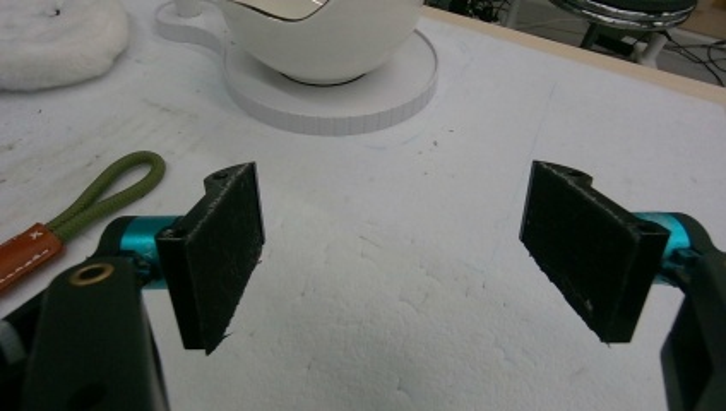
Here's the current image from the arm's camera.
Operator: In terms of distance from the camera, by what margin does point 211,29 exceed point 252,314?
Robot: Roughly 14.1 cm farther from the camera.
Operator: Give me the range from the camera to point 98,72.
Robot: 28.1 cm.
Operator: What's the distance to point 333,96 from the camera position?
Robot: Estimated at 25.3 cm.
